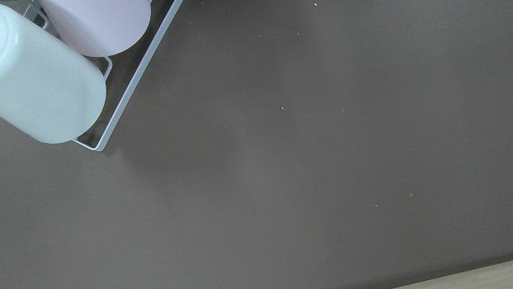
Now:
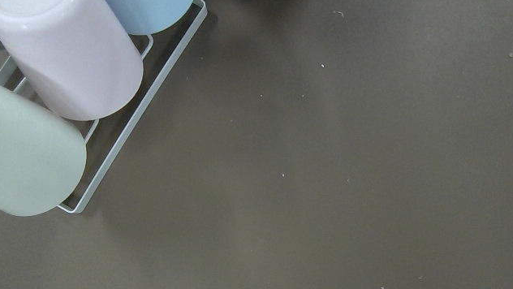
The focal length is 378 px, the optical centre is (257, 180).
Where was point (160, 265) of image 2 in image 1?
[175, 193]
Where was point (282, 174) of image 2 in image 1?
[282, 108]
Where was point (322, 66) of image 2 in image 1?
[315, 4]
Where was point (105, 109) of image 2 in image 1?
[120, 45]
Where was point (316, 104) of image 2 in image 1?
[311, 41]
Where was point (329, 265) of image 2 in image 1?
[328, 187]
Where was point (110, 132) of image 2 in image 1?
[123, 77]
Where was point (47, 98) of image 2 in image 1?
[68, 35]
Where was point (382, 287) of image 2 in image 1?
[376, 205]
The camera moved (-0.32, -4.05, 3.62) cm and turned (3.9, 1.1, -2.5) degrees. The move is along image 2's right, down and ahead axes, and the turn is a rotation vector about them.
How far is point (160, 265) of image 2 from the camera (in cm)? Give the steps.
In image 1: (175, 193)
Lens distortion: small
With the camera's turn undone = (175, 193) rotated by (-3.9, -1.1, 2.5) degrees = (166, 215)
Parallax in y = 215 - 265 = -50 px
Pixels from centre = 215 - 180 = 35 px
Depth = (focal length * move down - pixels from centre * move ahead) / parallax = (378 * (-4.05) - 35 * 3.62) / (-50) = (-1530.9 - 126.7) / (-50) = -1657.6 / (-50) = 33.2 cm
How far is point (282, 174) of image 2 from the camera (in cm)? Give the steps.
In image 1: (282, 108)
Lens distortion: small
With the camera's turn undone = (282, 108) rotated by (-3.9, -1.1, 2.5) degrees = (277, 135)
Parallax in y = 135 - 174 = -39 px
Pixels from centre = 135 - 180 = -45 px
Depth = (focal length * move down - pixels from centre * move ahead) / parallax = (378 * (-4.05) - (-45) * 3.62) / (-39) = (-1530.9 - (-162.9)) / (-39) = -1368 / (-39) = 35.1 cm
